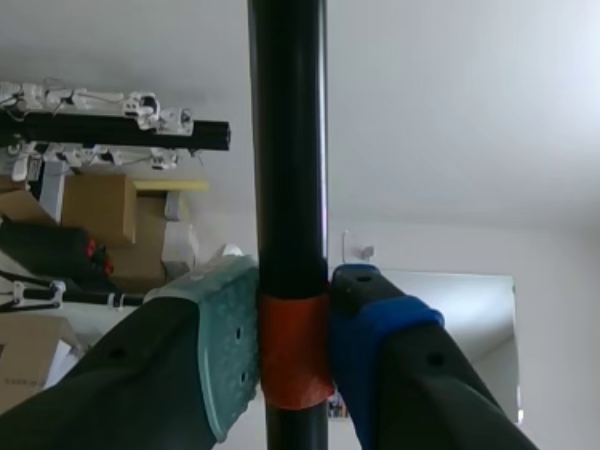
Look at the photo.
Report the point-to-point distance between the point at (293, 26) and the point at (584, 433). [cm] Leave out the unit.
267
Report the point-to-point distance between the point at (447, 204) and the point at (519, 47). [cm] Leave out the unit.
94
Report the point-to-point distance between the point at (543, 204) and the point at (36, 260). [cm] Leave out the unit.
186
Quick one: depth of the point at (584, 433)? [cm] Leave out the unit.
236
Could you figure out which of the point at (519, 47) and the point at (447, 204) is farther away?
point at (447, 204)
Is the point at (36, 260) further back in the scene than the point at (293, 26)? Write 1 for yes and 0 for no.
1
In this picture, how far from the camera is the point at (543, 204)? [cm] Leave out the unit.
237
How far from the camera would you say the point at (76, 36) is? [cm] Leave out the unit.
173
